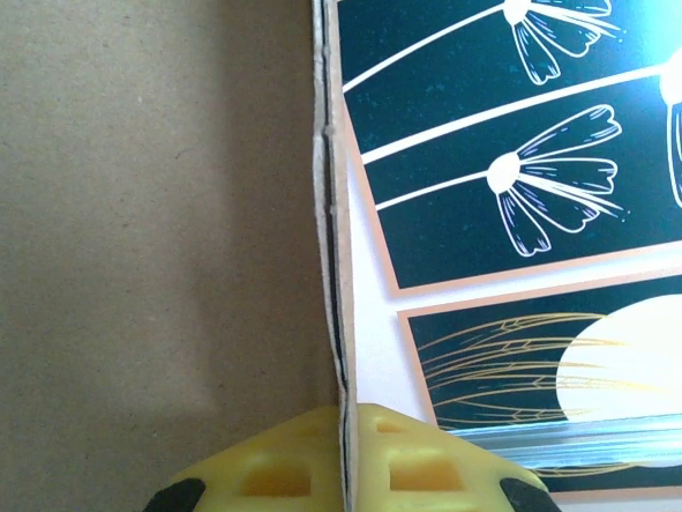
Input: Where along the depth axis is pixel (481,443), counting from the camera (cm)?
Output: 63.2 centimeters.
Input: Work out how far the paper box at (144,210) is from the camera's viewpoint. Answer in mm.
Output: 112 millimeters.
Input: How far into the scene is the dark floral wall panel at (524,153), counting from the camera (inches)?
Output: 17.6 inches.
